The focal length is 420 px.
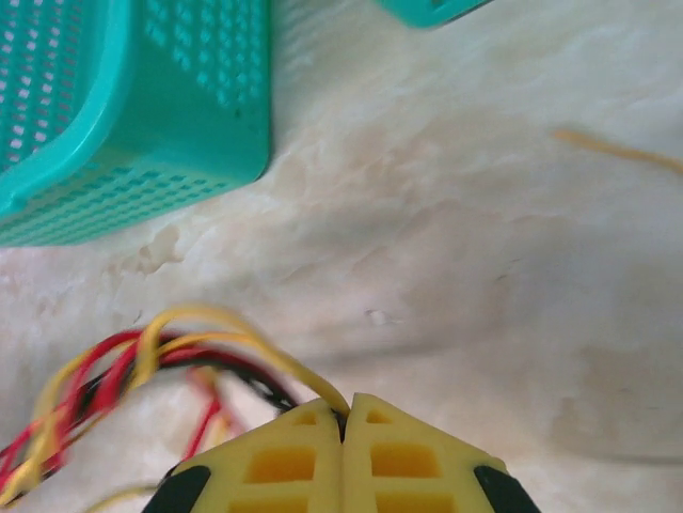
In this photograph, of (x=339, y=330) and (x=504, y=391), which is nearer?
(x=504, y=391)

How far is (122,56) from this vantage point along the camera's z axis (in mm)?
117

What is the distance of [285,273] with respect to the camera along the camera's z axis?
0.208 meters

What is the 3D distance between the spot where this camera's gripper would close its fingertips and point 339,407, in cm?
1.1

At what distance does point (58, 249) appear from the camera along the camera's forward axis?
0.336 m

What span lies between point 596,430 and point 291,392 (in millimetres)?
119

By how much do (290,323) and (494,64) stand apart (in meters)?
0.143

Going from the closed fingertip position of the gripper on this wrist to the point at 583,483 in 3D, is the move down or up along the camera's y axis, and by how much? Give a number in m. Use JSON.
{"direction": "down", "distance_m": 0.034}

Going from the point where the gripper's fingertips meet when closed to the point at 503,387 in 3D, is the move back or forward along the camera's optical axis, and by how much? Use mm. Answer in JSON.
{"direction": "forward", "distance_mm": 53}

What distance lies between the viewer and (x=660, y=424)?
0.401ft

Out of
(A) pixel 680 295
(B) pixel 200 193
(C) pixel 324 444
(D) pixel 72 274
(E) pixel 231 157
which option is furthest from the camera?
(D) pixel 72 274

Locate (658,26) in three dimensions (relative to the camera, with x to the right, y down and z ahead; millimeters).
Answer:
(108, -80, 142)

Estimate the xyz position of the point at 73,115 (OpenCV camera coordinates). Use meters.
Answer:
(-0.216, -0.117, 0.335)

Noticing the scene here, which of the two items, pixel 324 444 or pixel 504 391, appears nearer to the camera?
pixel 324 444

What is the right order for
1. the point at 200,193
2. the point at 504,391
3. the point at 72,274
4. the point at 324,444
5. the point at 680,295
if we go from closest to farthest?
the point at 324,444
the point at 680,295
the point at 504,391
the point at 200,193
the point at 72,274

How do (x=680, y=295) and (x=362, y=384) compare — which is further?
(x=362, y=384)

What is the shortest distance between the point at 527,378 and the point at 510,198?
65 mm

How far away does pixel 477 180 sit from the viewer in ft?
0.542

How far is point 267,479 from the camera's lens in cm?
7.1

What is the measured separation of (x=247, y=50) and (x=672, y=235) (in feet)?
0.643

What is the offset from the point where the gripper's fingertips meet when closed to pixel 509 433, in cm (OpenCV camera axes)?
(5.7, 2.3, 4.9)

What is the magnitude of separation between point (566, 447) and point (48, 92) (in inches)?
16.00

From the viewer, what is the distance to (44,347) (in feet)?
1.046

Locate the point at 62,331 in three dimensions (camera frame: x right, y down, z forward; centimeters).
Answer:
(-20.8, 5.3, 30.9)

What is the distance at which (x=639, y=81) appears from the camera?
142mm

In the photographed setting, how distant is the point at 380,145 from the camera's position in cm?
19.2
